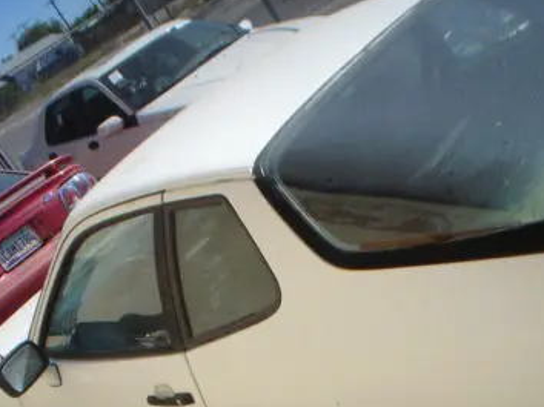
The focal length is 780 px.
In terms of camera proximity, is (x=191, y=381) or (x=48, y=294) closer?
(x=191, y=381)

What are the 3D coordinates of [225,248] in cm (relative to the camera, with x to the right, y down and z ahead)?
(-14, 13, 232)

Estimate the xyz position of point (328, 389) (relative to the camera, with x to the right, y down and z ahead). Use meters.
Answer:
(0.15, 0.52, 2.13)

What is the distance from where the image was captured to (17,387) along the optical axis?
2907 mm

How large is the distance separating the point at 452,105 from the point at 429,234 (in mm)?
506

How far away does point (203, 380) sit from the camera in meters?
2.46

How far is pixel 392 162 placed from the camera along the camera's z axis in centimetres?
206

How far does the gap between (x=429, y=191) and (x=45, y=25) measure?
49195 mm

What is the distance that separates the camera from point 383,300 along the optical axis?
6.33 feet

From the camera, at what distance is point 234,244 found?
7.49 ft

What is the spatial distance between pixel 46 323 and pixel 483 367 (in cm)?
181

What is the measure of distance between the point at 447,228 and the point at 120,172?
136cm

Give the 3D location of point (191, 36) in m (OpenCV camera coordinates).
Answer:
(-0.83, -1.75, 8.42)

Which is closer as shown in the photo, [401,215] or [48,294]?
[401,215]

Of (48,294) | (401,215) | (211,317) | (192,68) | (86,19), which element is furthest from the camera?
(86,19)

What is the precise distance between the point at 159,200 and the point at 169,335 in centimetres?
44

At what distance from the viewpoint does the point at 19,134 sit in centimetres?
2111

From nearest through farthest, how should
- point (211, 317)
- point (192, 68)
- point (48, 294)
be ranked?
point (211, 317) < point (48, 294) < point (192, 68)

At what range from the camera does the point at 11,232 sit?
5.38 metres

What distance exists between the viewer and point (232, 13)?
17000mm

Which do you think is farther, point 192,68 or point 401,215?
point 192,68

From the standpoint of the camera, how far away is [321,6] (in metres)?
13.0

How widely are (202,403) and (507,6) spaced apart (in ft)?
5.48
